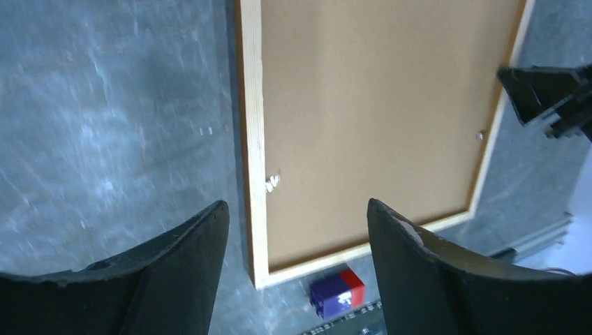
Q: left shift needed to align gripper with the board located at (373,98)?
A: No
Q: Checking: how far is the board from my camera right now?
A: About 30.8 cm from the camera.
